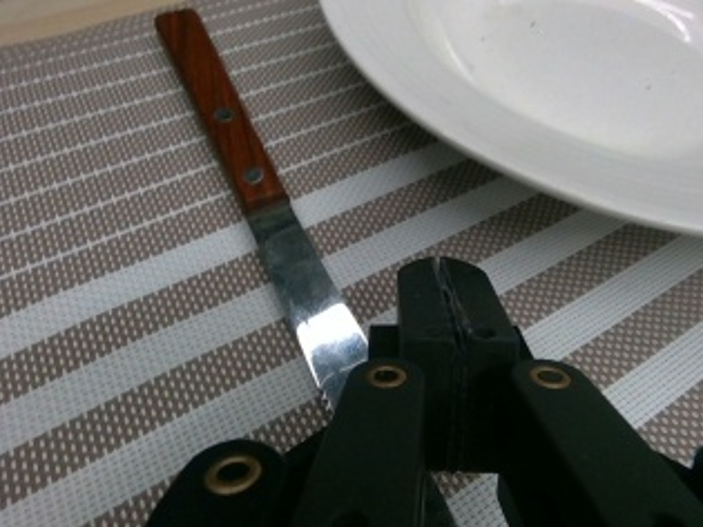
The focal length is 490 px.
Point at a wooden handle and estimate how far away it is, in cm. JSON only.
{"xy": [186, 39], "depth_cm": 16.6}
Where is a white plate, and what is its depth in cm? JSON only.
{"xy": [672, 110], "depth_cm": 16.4}
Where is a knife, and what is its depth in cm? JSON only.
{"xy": [320, 318], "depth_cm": 12.2}
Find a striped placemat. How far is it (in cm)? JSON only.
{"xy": [114, 360], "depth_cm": 11.6}
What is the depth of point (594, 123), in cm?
15.9
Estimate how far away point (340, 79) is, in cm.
17.3
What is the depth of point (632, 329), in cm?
12.8
